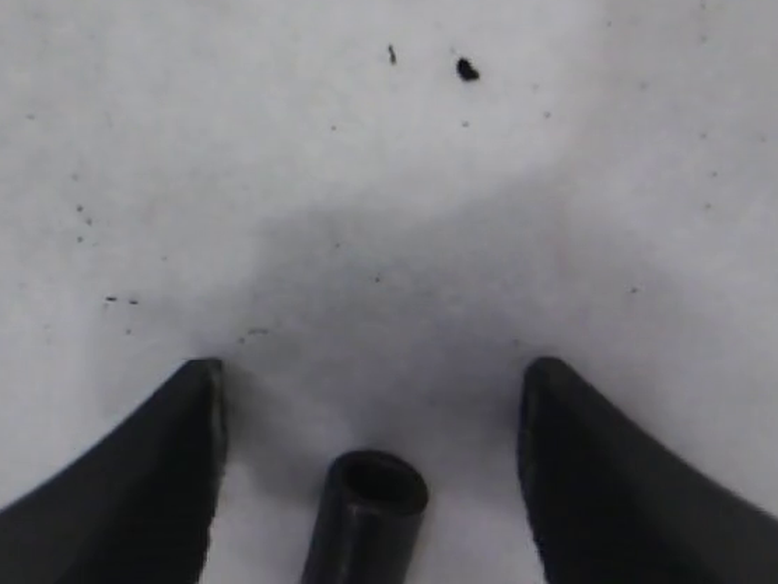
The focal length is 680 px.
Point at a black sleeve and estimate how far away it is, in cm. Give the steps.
Location: (370, 516)
Endpoints: (317, 511), (418, 536)
Span in pixels = √((418 - 317)² + (536 - 511)²) = 104 px
Real span ≈ 1.7 cm
Distance = focal length · real span / span in pixels = 680 · 1.7 / 104 = 11.1 cm
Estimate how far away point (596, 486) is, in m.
0.08
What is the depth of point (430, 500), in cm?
13.1
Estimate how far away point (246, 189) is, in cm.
11.7
